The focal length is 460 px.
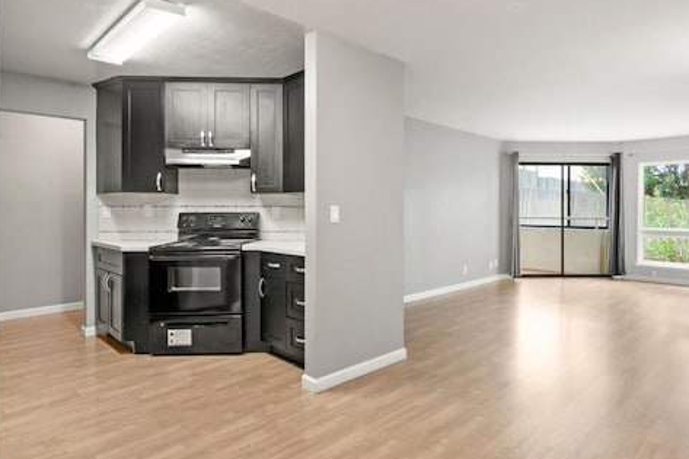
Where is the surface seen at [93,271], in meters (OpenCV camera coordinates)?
(-2.47, 0.41, 4.78)

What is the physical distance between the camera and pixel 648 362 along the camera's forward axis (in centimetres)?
368

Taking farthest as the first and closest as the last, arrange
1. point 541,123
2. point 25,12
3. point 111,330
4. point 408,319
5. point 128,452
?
1. point 541,123
2. point 408,319
3. point 111,330
4. point 25,12
5. point 128,452

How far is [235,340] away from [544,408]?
8.18 ft

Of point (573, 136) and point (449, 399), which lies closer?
point (449, 399)

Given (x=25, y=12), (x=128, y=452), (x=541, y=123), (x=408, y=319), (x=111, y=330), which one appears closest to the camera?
(x=128, y=452)

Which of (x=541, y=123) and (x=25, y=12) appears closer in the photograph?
(x=25, y=12)

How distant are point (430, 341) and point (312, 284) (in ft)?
5.66

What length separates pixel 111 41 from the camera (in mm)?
3351

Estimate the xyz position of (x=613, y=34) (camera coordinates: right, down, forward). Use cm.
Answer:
(190, -137, 303)

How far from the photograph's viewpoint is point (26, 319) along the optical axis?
547 centimetres

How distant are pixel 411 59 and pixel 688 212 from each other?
639 centimetres

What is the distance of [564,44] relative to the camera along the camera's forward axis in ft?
10.7

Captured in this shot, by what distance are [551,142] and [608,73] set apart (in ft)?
14.4

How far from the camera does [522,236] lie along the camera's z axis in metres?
8.62

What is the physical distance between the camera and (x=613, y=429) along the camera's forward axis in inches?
102

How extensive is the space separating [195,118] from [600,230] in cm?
726

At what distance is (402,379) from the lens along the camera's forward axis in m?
3.43

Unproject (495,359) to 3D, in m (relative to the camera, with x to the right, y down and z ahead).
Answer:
(1.29, 1.10, 3.86)

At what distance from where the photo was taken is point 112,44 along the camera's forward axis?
3.38 meters

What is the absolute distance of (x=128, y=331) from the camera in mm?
4175

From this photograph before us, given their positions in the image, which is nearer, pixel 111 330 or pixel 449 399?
pixel 449 399

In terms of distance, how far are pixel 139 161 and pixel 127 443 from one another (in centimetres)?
270
